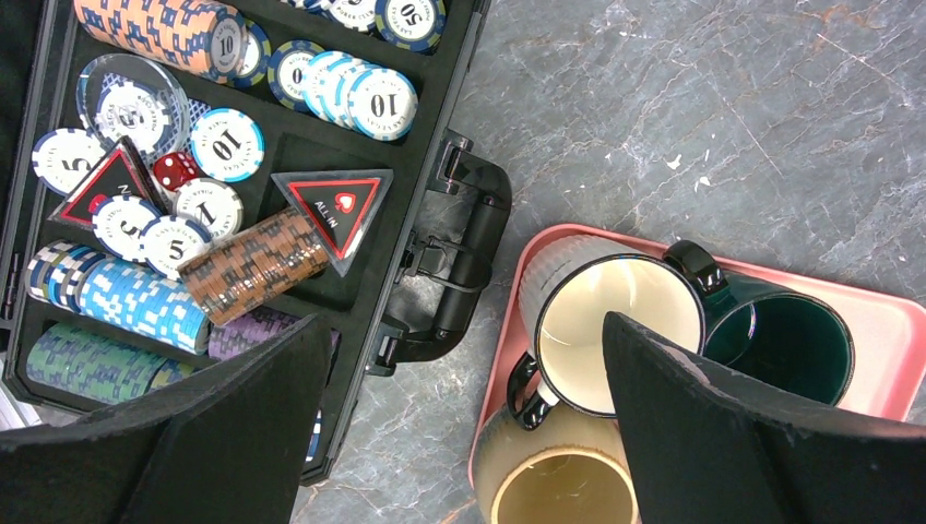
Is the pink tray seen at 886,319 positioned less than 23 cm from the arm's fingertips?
no
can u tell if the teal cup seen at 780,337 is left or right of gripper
right
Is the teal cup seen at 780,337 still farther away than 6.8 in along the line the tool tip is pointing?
no
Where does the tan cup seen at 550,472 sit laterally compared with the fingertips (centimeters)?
right 6.1
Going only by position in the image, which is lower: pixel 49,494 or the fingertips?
pixel 49,494
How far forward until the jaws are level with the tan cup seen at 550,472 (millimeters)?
19
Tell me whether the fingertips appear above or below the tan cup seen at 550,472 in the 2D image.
above
